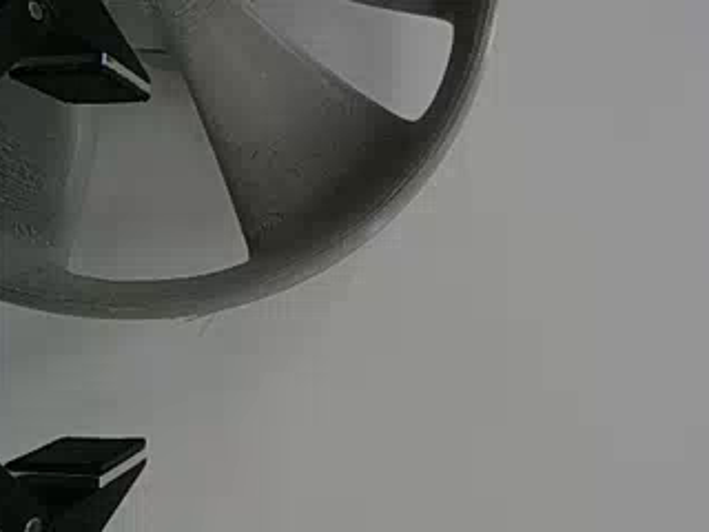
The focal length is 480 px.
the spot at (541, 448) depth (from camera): 27.5 centimetres
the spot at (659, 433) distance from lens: 27.3 centimetres
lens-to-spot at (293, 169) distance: 19.7 centimetres
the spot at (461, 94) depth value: 18.3 centimetres
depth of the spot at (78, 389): 28.1 centimetres
